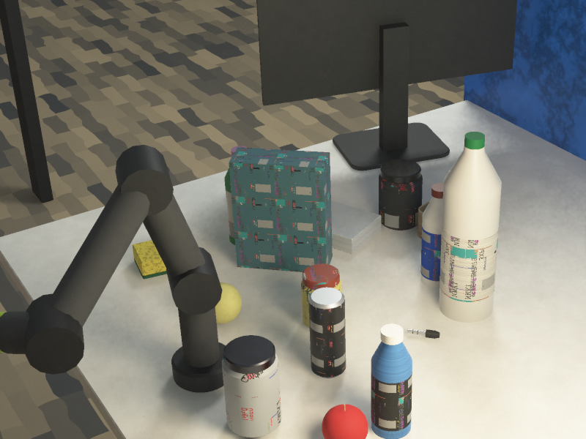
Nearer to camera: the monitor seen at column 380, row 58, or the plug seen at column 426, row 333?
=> The plug.
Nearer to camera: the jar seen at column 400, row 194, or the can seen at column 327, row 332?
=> The can.
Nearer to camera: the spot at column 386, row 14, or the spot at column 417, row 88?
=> The spot at column 386, row 14.
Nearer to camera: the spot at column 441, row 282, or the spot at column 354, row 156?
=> The spot at column 441, row 282.
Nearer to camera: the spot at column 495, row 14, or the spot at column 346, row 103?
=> The spot at column 495, row 14.
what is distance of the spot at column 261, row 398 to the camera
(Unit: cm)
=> Its depth is about 141 cm.
